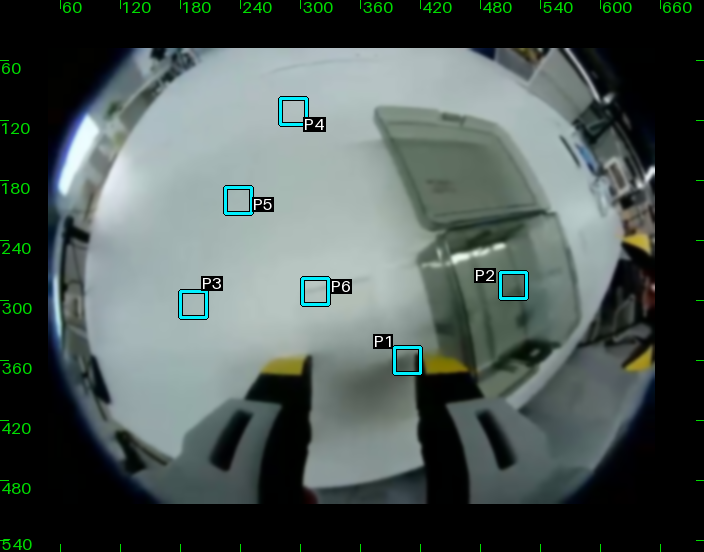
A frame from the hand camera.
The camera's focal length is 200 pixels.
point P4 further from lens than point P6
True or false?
true

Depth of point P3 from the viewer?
Somewhere near 0.124 meters.

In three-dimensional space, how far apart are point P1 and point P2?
It comes to 0.123 meters.

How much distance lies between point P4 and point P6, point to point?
They're about 0.208 meters apart.

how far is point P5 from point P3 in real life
Roughly 0.098 meters in a straight line.

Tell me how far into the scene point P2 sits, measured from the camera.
Looks like 0.151 meters.

